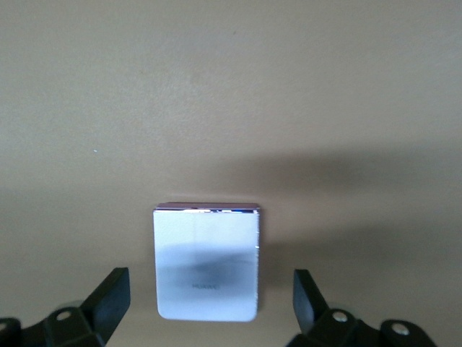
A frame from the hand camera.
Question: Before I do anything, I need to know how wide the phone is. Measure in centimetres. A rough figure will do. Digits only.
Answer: 7

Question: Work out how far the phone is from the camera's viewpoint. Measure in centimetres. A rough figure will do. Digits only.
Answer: 20

